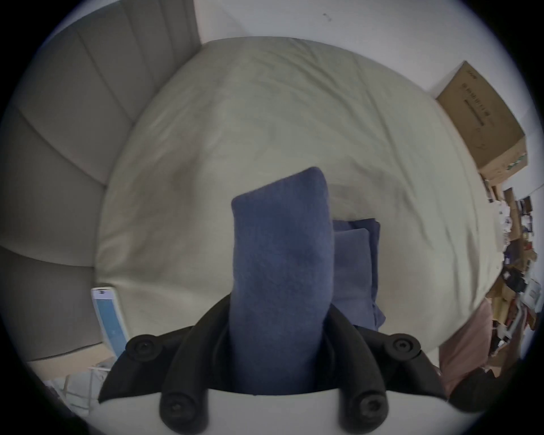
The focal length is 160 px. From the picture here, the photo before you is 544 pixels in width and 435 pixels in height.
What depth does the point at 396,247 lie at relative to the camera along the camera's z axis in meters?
0.20

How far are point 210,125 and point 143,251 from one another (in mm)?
235

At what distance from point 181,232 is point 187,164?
4.19 inches

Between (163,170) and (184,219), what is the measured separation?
97 mm

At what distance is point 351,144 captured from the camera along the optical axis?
24.4 cm

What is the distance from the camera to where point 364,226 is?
0.21 meters

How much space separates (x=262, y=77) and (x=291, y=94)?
100 millimetres

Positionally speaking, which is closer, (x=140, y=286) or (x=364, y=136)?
(x=140, y=286)

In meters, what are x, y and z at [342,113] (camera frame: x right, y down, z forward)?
(0.144, -0.214, 0.265)

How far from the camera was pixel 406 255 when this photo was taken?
20.0 centimetres

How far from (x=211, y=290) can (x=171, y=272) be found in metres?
0.06

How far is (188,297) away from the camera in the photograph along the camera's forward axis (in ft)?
0.57

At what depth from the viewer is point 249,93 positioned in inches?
10.54

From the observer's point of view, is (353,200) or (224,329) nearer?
(224,329)

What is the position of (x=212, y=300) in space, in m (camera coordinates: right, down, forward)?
(-0.075, 0.103, 0.176)

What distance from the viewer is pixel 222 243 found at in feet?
0.64

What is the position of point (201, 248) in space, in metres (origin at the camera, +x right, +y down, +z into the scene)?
(-0.092, 0.039, 0.193)

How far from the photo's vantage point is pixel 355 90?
30.0 cm

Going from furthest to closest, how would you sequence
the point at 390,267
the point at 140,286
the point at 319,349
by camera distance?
the point at 390,267, the point at 140,286, the point at 319,349

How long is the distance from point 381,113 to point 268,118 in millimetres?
294

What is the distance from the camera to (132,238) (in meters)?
0.19

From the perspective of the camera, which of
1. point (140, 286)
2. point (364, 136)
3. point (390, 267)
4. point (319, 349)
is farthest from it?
point (364, 136)

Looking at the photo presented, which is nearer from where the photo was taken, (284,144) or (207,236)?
(207,236)
